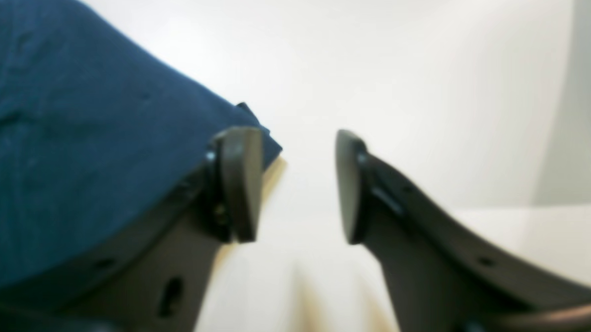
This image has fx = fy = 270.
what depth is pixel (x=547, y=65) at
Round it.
28 cm
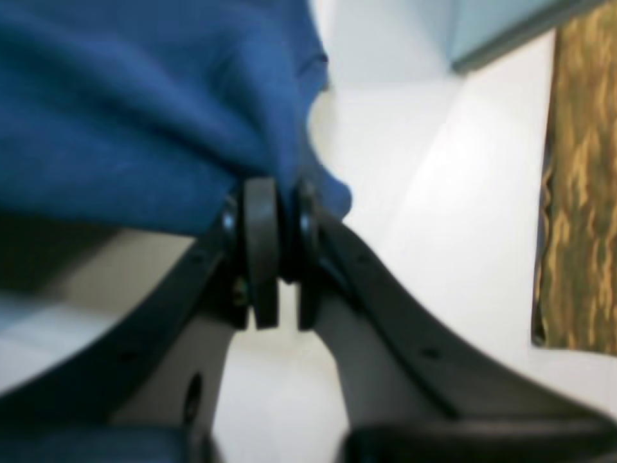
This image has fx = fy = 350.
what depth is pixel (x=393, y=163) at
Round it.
31 cm
